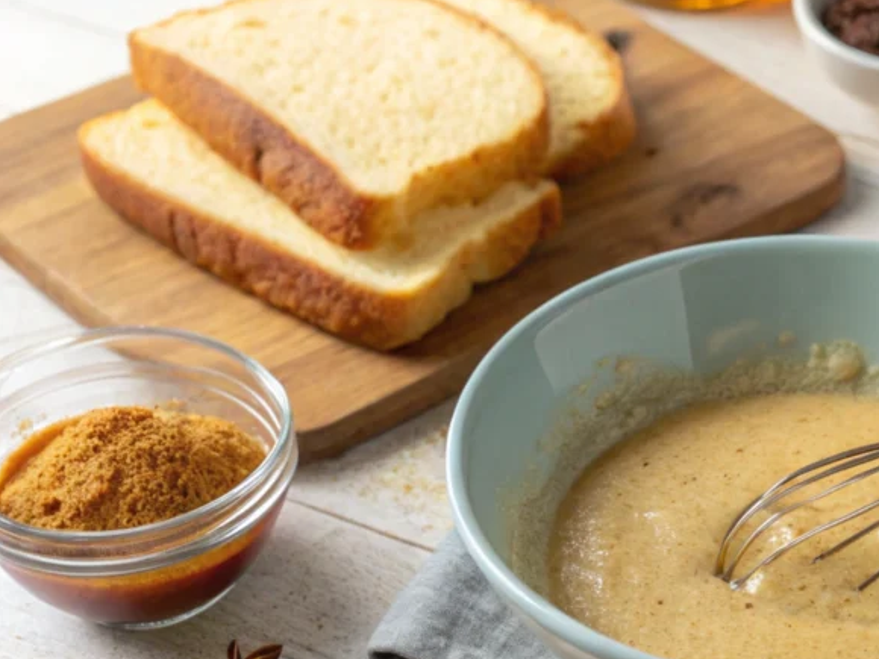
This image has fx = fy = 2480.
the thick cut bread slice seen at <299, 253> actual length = 14.3 centimeters
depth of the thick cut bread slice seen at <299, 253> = 81.8 centimeters
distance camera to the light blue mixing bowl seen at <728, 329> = 74.2 centimeters
